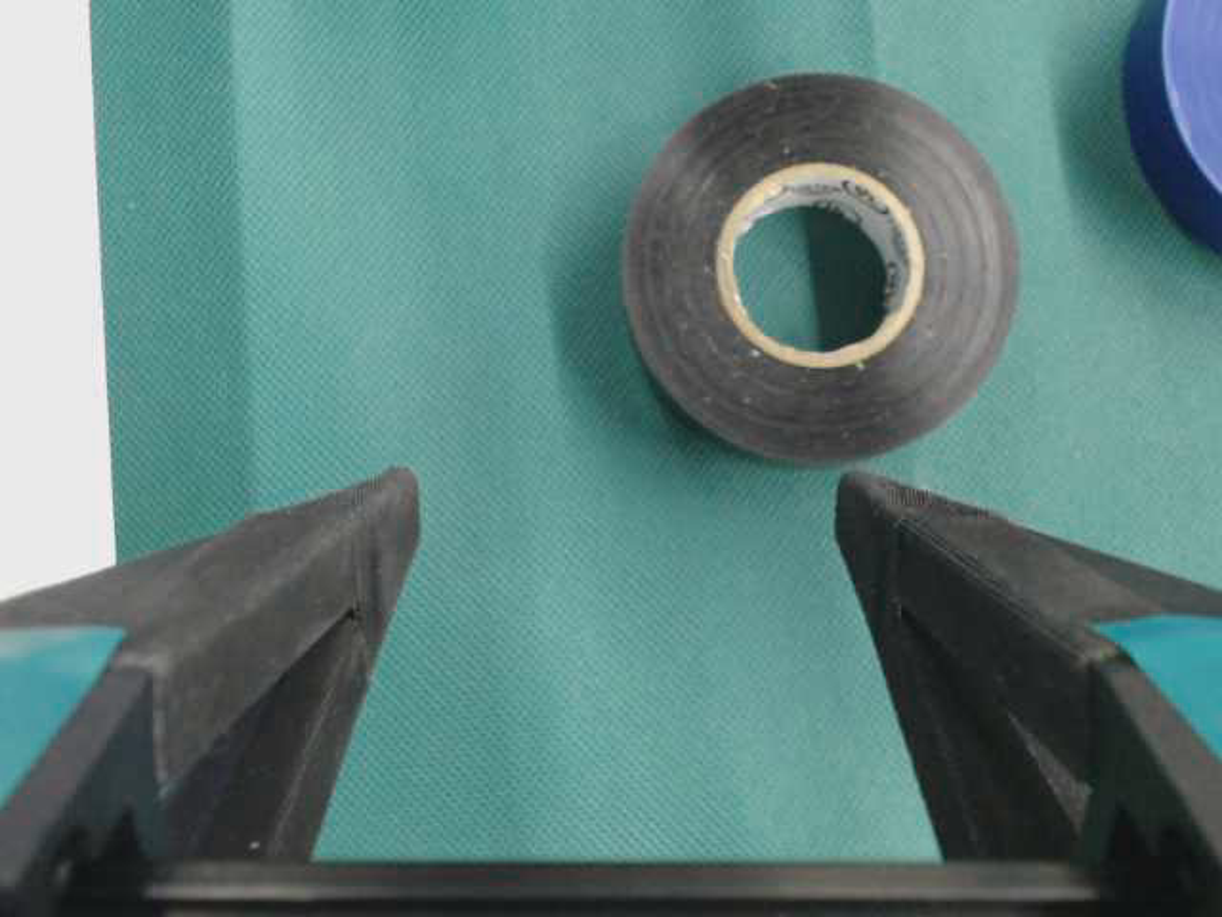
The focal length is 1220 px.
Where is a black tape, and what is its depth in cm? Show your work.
Location: (812, 415)
Edges: (625, 269), (1016, 269)
Size in the image = 1016 - 625 = 391 px
Actual size ~ 6.8 cm
Depth = focal length * actual size / size in the image = 1220 * 6.8 / 391 = 21.2 cm
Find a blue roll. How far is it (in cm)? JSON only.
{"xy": [1173, 65], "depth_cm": 21.4}
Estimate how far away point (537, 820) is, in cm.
22.2
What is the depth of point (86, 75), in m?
0.20
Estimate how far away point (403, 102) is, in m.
0.23
